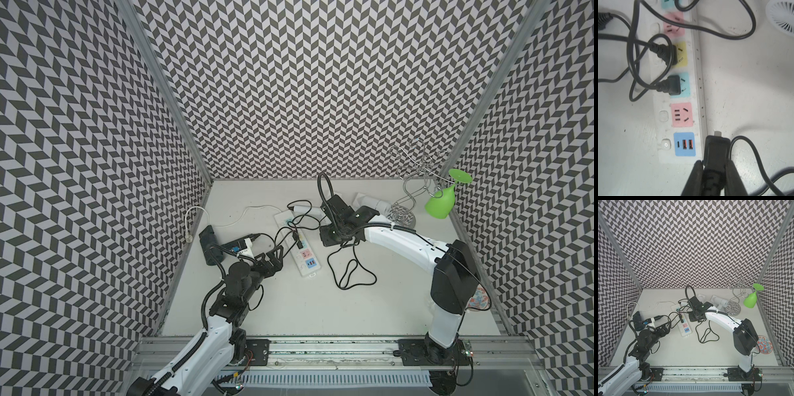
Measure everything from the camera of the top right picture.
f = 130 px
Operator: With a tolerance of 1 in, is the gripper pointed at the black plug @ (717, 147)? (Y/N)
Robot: Y
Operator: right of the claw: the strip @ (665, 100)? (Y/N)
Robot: N
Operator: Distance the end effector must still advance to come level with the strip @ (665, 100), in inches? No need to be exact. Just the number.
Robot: 5
